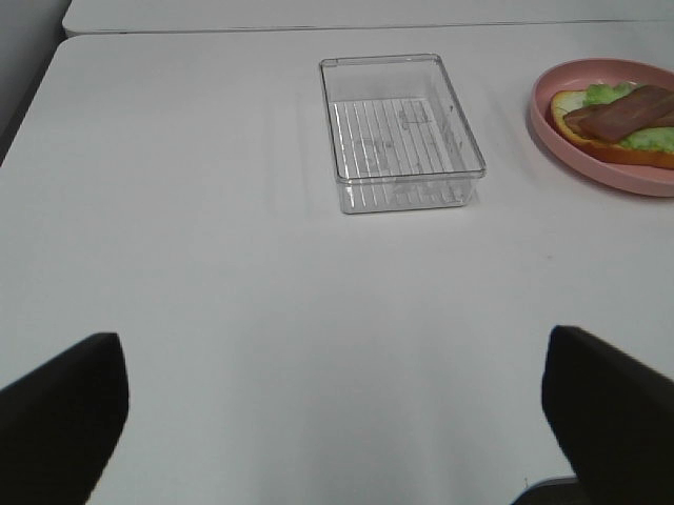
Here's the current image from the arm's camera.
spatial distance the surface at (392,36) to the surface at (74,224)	45.5 centimeters.
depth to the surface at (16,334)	39.8 centimeters.
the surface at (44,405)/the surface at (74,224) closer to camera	The surface at (44,405).
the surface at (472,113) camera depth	58.8 centimeters.
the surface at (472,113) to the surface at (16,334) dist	48.7 centimeters.
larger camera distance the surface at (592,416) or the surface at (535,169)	The surface at (535,169).
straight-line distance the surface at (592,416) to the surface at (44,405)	10.0 centimeters.
